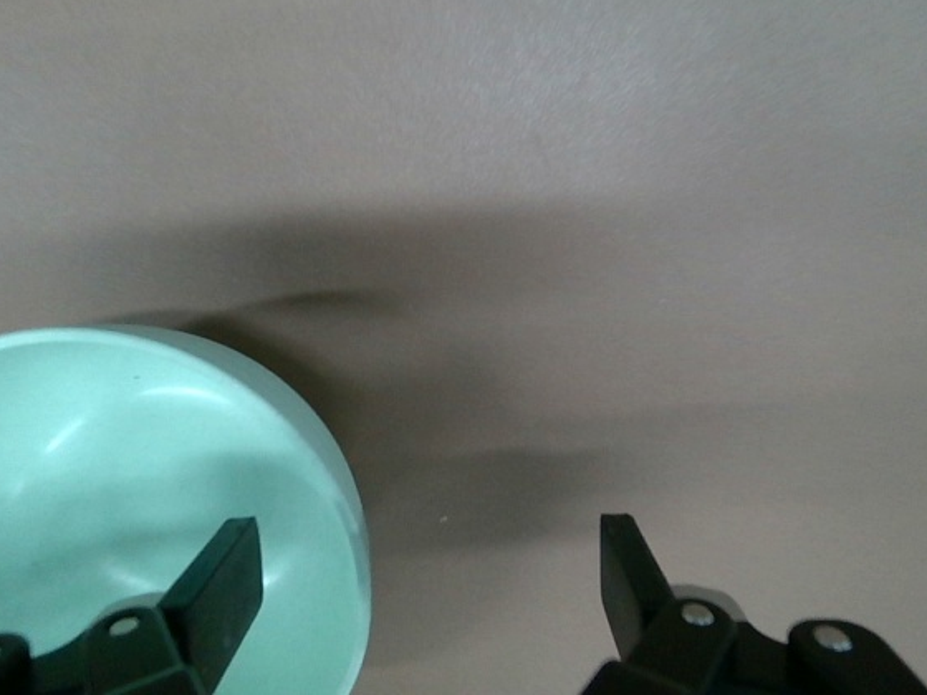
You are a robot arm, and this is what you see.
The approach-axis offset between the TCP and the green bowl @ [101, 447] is 0.037 m.
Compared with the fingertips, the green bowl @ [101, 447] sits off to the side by 0.105 m to the left.
